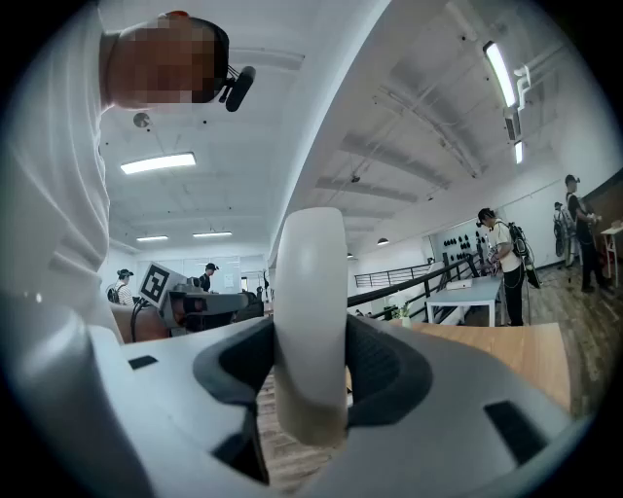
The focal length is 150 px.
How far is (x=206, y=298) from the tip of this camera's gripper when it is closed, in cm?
18.0

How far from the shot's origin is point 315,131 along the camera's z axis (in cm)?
87.8

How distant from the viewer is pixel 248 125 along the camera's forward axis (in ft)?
6.305

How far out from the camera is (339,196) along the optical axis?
15.391 ft

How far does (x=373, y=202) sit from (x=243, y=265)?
5.586 meters

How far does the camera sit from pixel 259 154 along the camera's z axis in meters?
2.583

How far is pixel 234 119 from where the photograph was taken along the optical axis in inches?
67.72

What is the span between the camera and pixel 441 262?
14.695 ft

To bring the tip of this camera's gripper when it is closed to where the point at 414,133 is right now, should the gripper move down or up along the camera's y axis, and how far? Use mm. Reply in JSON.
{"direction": "up", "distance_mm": 2324}

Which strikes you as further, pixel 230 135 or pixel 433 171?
pixel 433 171

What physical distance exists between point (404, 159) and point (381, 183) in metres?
1.226

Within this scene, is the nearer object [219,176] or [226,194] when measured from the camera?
[219,176]

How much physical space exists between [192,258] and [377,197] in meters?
7.221

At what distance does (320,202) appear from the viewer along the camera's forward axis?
4.880m

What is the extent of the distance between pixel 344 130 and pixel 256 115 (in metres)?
1.885

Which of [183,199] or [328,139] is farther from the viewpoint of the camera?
[183,199]

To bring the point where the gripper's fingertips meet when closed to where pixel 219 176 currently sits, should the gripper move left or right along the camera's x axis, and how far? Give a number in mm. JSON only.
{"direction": "left", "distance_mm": 2116}

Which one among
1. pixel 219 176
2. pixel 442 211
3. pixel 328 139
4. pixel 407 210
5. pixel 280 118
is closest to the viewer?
pixel 328 139

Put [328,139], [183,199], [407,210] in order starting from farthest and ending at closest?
[407,210]
[183,199]
[328,139]

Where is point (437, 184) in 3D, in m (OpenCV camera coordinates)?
(4.248, -2.069, 3.809)

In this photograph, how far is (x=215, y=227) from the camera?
16.266 ft

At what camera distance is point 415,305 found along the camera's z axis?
354.3 centimetres

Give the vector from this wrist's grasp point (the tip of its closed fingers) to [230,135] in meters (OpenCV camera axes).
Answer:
(-1.401, -1.975, 1.902)

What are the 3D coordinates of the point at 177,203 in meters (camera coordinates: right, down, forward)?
(-3.966, -1.251, 3.382)

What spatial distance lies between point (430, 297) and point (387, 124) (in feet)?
9.590

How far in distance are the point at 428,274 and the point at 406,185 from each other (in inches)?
157.53

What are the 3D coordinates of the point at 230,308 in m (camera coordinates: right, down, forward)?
(-0.130, 0.101, 0.208)
